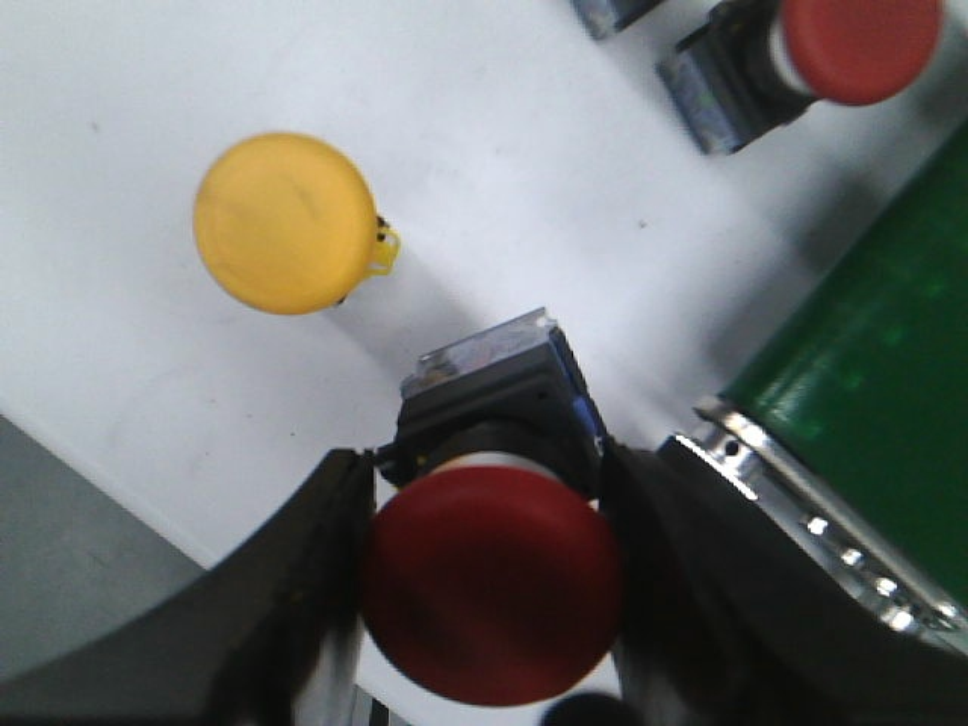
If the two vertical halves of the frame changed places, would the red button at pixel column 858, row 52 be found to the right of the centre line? no
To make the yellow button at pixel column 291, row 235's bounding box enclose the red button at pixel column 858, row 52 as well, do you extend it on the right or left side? right
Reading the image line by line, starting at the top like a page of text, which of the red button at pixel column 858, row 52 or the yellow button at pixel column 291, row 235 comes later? the yellow button
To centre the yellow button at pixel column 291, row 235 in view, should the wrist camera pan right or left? left
